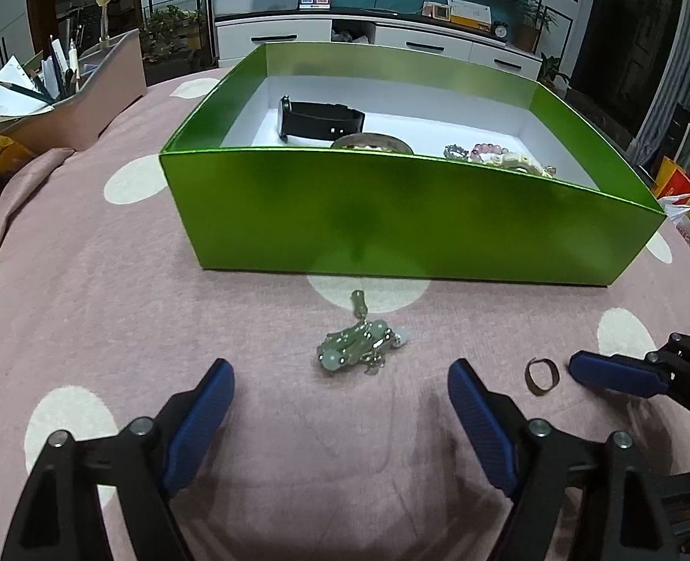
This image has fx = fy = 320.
Farther one, pixel (x=354, y=178) or the pink dotted tablecloth at (x=131, y=310)? Reply in plain English.
Of pixel (x=354, y=178) and the pink dotted tablecloth at (x=131, y=310), the camera is farther from the pink dotted tablecloth at (x=131, y=310).
closest to cam between the TV cabinet at (x=392, y=38) and pixel (x=449, y=339)? Reply in plain English.
The nearer to the camera, of the TV cabinet at (x=392, y=38) and pixel (x=449, y=339), is pixel (x=449, y=339).
What's the camera depth reading for the green box at (x=413, y=216)? (Unit: inches) Roughly is fine. Reply in plain English.
Along the camera's viewing axis, the green box at (x=413, y=216) is 5 inches out.
I need the actual distance from the pink dotted tablecloth at (x=131, y=310) to the green box at (x=413, y=216), not the on-screen one. (Unit: inches) Roughly is fine. Reply in plain English.
The straight-line distance between the pink dotted tablecloth at (x=131, y=310) and the green box at (x=413, y=216) is 6 inches.
Which lies at the greater depth: pixel (x=588, y=116) or pixel (x=215, y=502)? Reply in plain English.
Measured from the camera, the farther of pixel (x=588, y=116) and pixel (x=215, y=502) is pixel (x=588, y=116).
Compute the norm of the vector from the TV cabinet at (x=392, y=38) to pixel (x=354, y=178). (Unit: inches) Roughly is fine. Reply in plain English.
The vector from the TV cabinet at (x=392, y=38) to pixel (x=354, y=178) has a length of 72 inches.
How far apart, point to point, are pixel (x=198, y=55) and pixel (x=588, y=116)? (Unit: inches) Roughly is fine. Reply in plain English.
The actual distance between pixel (x=198, y=55) and pixel (x=588, y=116) is close to 114 inches.
What's the 3D distance pixel (x=457, y=437) to pixel (x=215, y=502)? (Unit: inches) Roughly is fine. Reply in plain English.
Straight-line distance, pixel (x=457, y=437) to pixel (x=215, y=502): 4 inches.
